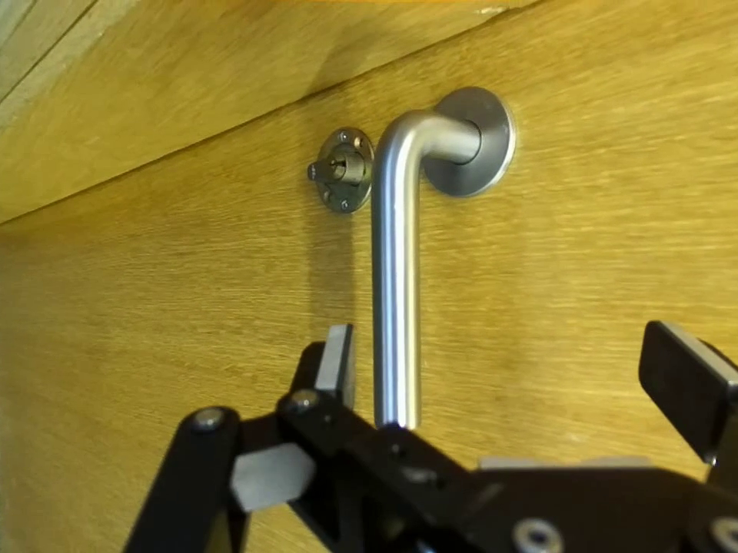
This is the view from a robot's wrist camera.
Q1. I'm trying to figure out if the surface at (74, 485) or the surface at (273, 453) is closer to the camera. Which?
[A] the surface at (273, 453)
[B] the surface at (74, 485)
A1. A

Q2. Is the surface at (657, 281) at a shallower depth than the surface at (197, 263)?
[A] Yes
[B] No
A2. A

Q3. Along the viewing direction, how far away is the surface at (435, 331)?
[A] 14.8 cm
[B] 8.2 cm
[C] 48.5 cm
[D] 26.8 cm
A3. D

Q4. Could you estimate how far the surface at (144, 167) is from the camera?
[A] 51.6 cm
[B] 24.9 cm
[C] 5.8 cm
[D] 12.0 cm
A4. A

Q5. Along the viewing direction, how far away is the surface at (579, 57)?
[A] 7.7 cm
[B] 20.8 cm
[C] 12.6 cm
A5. B

